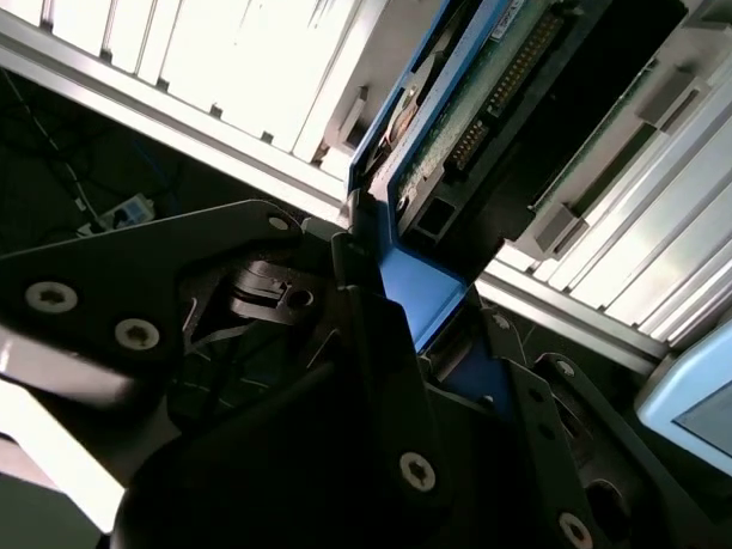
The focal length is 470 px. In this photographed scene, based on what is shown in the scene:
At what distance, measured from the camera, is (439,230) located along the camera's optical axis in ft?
0.40

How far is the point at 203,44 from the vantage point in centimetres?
31.7

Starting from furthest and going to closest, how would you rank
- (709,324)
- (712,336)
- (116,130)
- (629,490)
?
(116,130) > (709,324) > (712,336) > (629,490)

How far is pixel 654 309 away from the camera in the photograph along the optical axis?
1.380ft

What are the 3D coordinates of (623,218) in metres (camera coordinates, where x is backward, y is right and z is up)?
(-0.376, 0.205, 0.045)

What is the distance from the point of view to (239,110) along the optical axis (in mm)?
339

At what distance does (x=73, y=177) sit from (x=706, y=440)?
1.42 metres

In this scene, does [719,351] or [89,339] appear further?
[719,351]

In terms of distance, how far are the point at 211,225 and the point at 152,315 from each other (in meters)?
0.03

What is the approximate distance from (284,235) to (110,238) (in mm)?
37

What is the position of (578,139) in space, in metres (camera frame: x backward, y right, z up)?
(-0.105, 0.047, 0.030)

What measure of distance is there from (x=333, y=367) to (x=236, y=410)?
0.072 feet

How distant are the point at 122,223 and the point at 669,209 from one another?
50.99 inches

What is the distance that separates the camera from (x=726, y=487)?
1.83 m

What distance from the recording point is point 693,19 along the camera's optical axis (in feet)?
0.96

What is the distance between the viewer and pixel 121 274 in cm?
7.6

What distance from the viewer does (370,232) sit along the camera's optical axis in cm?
13.9

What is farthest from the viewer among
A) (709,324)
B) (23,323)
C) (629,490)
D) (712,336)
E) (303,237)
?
(709,324)

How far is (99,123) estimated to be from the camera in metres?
1.17

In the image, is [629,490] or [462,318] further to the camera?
[462,318]

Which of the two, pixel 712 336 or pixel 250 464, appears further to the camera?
pixel 712 336

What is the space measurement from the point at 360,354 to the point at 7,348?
51 millimetres

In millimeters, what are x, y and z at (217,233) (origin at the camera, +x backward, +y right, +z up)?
(-96, -30, 8)
